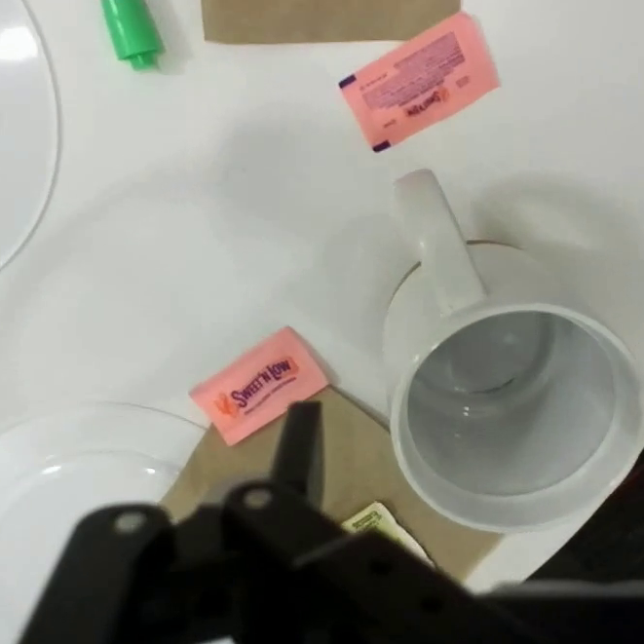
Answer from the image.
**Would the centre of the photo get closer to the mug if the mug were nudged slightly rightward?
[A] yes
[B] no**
[B]

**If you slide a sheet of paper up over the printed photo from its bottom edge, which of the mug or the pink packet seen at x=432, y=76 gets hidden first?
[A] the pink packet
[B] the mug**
[B]

